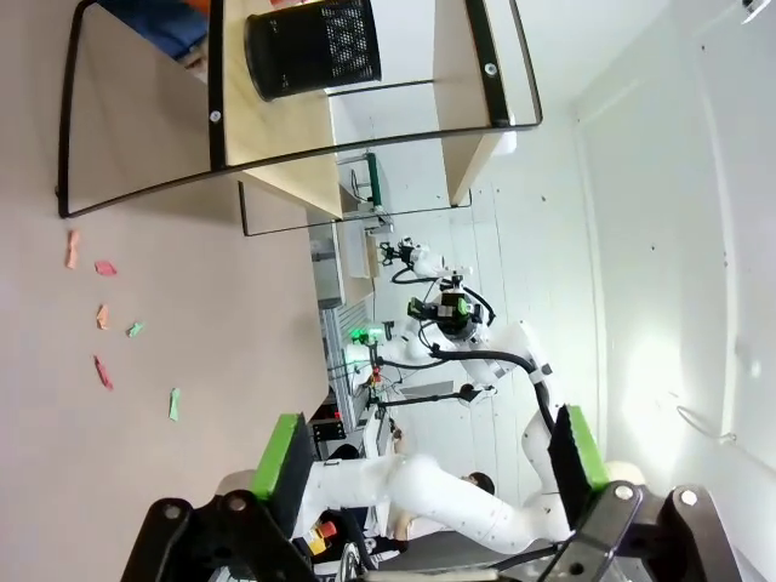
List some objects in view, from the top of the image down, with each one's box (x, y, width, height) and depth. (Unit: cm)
1. black mesh trash can: [245, 0, 136, 101]; 28.1 cm
2. wooden shelf: [223, 0, 119, 218]; 30.9 cm
3. orange candy wrapper: [65, 229, 15, 40]; 29.5 cm
4. red candy wrapper: [95, 261, 23, 15]; 33.4 cm
5. orange candy wrapper: [96, 304, 12, 26]; 32.7 cm

